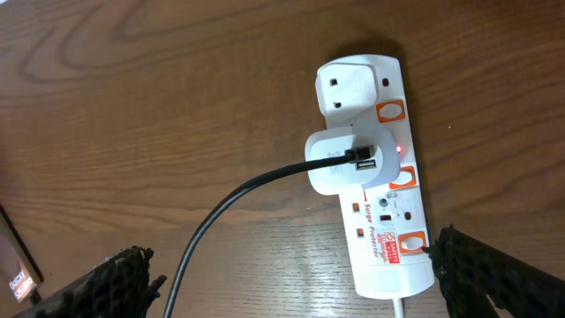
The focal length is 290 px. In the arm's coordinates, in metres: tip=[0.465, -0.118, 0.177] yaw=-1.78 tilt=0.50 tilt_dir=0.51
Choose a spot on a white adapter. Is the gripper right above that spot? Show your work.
White adapter: pixel (359, 88)
Where the gripper would land: (339, 194)
Offset right in the picture: about 0.011 m
Offset up in the picture: about 0.083 m
Picture right, in the arm's axes = (cos(yaw), sin(yaw)) = (cos(-1.78), sin(-1.78)) = (-0.208, -0.978)
Picture up, in the arm's axes = (-sin(yaw), cos(yaw)) = (0.978, -0.208)
Move = offset right * picture right + offset up * picture up = 0.011 * (-0.208, -0.978) + 0.083 * (0.978, -0.208) = (0.079, -0.028) m
Goal = tip + move = (0.465, -0.118) + (0.079, -0.028) = (0.544, -0.146) m
Distance to move = sqrt(0.079^2 + (-0.028)^2) = 0.084 m
Lined up (within 0.02 m)? 0.084 >= 0.02, so no
